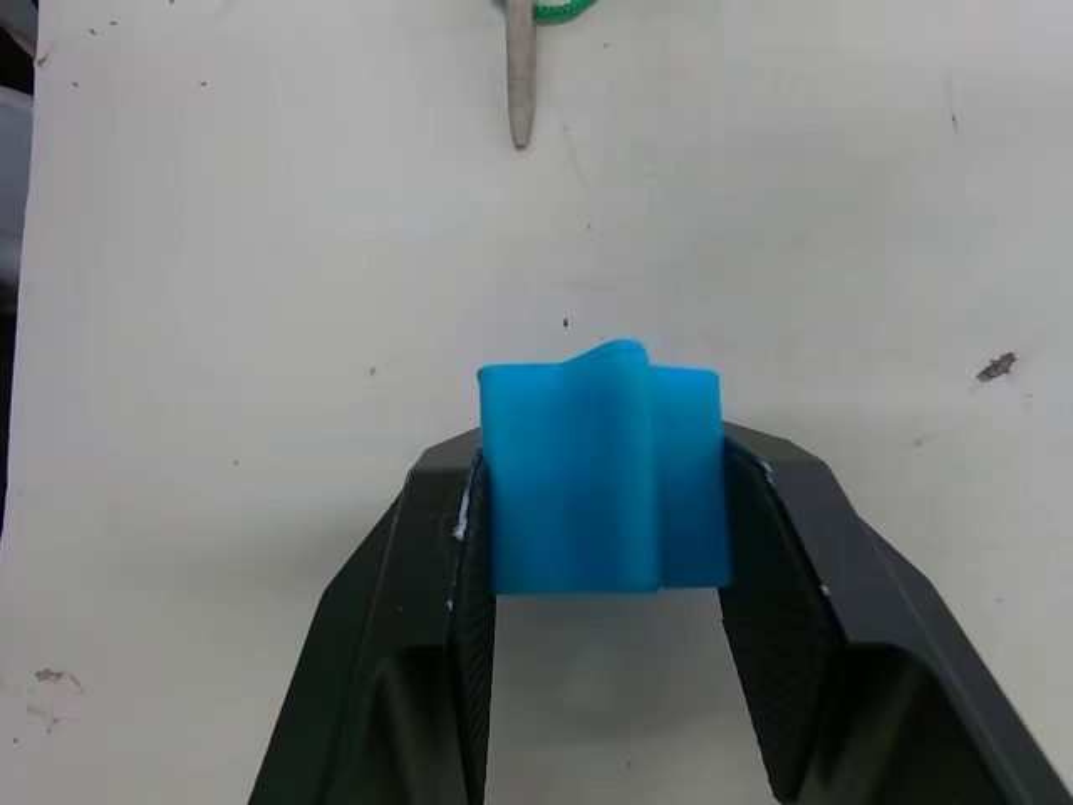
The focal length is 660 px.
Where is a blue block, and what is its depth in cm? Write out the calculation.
Pixel: (601, 448)
Edge pixels: (596, 349), (613, 590)
Apparent span = sqrt((613 - 596)**2 + (590 - 349)**2) = 242 px
True span ~ 2.9 cm
Distance = focal length * true span / apparent span = 660 * 2.9 / 242 = 7.9 cm
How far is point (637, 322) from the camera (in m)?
0.111
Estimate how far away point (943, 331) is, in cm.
10.5
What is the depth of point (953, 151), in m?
0.112
